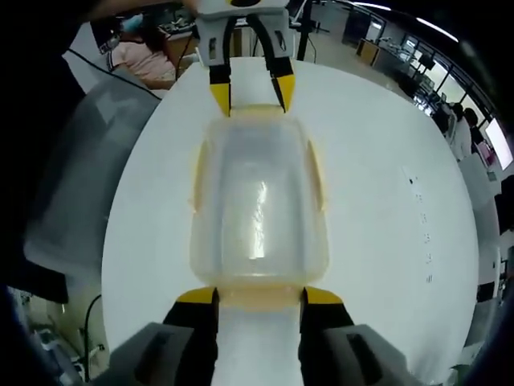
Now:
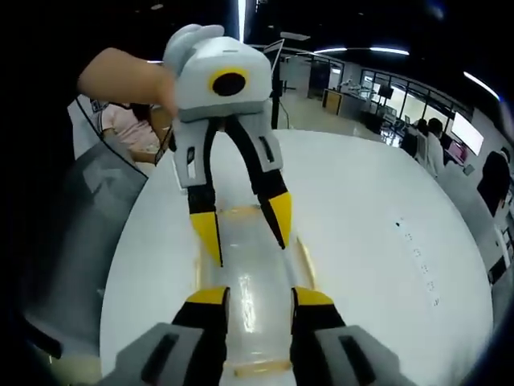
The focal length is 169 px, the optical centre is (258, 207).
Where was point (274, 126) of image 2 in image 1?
[300, 57]
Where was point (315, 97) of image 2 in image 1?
[349, 44]
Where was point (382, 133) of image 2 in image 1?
[415, 98]
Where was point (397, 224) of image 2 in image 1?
[411, 181]
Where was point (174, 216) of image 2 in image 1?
[184, 133]
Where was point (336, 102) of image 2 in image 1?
[371, 54]
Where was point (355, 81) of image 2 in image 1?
[395, 41]
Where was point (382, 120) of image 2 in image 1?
[418, 86]
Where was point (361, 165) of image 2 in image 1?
[385, 114]
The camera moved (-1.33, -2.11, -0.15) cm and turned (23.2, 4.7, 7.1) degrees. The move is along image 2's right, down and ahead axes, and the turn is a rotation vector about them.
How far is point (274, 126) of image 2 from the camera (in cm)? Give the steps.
In image 1: (300, 57)
Lens distortion: too large to triangulate
Depth by eye ≈ 85.3 cm
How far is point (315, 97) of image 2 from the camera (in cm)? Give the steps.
In image 1: (349, 44)
Lens distortion: too large to triangulate
Depth by eye ≈ 477.6 cm
